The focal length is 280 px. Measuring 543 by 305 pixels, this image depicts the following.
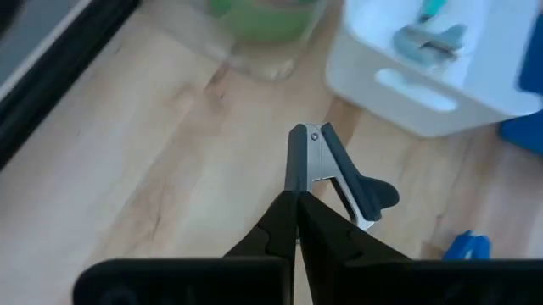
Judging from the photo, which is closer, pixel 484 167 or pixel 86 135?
pixel 86 135

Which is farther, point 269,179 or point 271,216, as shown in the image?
point 269,179

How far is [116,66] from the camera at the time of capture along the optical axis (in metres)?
0.23

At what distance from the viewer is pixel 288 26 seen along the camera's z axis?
0.24 metres

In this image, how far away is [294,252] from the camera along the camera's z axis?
0.205 ft

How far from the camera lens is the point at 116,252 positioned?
0.20 metres

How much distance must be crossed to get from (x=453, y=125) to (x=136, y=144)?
0.24 meters

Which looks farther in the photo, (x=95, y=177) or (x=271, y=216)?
(x=95, y=177)

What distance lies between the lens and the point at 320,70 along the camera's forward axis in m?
0.25

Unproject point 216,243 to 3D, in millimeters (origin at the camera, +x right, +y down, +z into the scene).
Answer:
(-43, 67, 208)

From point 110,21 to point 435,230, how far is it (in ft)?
1.07

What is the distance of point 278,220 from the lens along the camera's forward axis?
77mm

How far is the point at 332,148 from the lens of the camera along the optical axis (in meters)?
0.14

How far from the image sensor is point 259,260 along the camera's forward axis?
0.116 feet

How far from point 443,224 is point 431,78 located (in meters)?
0.13

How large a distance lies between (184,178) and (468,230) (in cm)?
23.9

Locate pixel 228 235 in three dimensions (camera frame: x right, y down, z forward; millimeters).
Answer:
(-34, 62, 210)

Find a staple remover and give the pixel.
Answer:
[338,173]
